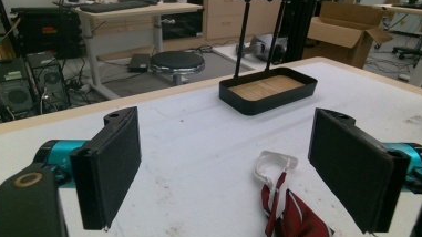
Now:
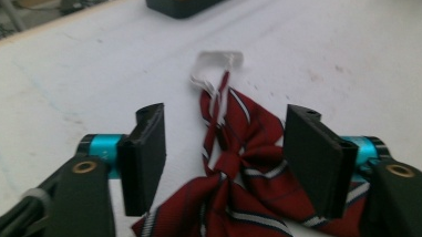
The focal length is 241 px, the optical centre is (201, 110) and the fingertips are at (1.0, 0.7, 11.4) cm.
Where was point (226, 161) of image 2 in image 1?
out of view
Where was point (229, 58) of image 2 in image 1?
[287, 161]
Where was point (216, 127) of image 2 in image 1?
[275, 220]
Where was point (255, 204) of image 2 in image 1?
out of view
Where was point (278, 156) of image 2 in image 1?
out of view
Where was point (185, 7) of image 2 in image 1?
[252, 106]
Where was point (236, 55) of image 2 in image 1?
[292, 159]
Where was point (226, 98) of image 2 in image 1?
[285, 197]
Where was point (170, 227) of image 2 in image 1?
out of view
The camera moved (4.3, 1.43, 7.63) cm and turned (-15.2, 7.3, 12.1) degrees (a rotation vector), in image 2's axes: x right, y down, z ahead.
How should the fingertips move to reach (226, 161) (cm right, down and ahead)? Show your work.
Match in image 1: out of view, so can't triangulate
Estimated depth ≈ 16.6 cm
Right of the camera = (x - centre x) × depth / focal length = (226 - 201) × 16.6 / 241 = 1.7 cm
Down from the camera = (y - centre y) × depth / focal length = (161 - 110) × 16.6 / 241 = 3.5 cm
From the fingertips = (right, down, depth) - fingertips = (1.7, 3.5, 16.6) - (1.0, 0.7, 11.4) = (0.7, 2.8, 5.2) cm
Would closing now pinch that exact spot? no
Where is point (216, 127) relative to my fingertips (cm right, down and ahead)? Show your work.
Match in image 1: (275, 220)
Lens distortion: small
With the camera's turn undone = (275, 220) rotated by (15.2, -7.3, -12.1) degrees = (251, 135)
Shift in x = 251 - 216 = 35 px
Pixels from centre = 251 - 201 = 50 px
Depth = (focal length × move right - pixels from centre × move ahead) / shift = (241 × 4.3 - 50 × 7.63) / 35 = (1036.3 - 381.5) / 35 = 654.8 / 35 = 18.7 cm
Right of the camera = (x - centre x) × depth / focal length = (216 - 201) × 18.7 / 241 = 1.2 cm
Down from the camera = (y - centre y) × depth / focal length = (127 - 110) × 18.7 / 241 = 1.3 cm
From the fingertips = (right, down, depth) - fingertips = (1.2, 1.3, 18.7) - (1.0, 0.7, 11.4) = (0.2, 0.6, 7.3) cm
Would closing now pinch that exact spot? no
